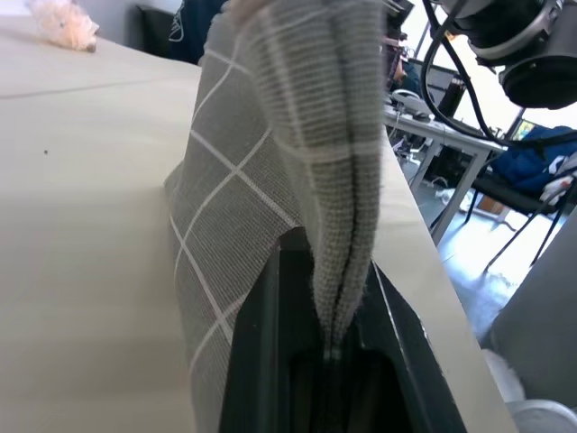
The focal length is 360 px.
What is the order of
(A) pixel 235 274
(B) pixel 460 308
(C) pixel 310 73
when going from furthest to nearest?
(B) pixel 460 308
(A) pixel 235 274
(C) pixel 310 73

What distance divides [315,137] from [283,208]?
4.4 cm

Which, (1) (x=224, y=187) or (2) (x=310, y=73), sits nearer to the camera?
(2) (x=310, y=73)

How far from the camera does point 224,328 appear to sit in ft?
0.345

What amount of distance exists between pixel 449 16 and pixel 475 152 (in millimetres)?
1097

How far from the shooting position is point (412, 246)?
0.980 feet

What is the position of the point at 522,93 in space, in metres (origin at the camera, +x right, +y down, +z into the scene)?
(0.192, -0.102, 0.287)

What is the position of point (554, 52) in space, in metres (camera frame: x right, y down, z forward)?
(0.201, -0.125, 0.264)

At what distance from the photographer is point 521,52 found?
27.0cm

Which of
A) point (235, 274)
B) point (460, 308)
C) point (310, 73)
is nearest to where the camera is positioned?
point (310, 73)

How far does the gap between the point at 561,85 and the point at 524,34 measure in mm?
51

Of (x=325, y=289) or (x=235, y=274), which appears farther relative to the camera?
(x=235, y=274)

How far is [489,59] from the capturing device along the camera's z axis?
0.285 m

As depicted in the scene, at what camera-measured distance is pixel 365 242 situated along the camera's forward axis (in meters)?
0.062

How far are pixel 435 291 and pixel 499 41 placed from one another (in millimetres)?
196

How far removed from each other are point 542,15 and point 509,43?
2.5 centimetres

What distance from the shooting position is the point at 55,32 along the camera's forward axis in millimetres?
575

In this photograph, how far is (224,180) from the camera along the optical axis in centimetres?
13.2

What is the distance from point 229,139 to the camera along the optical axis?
0.446ft

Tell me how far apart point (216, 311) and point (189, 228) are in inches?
1.85

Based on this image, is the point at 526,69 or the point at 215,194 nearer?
the point at 215,194

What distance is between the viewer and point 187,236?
14.8 centimetres

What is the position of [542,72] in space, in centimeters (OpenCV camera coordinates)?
(19.7, -11.3, 27.2)
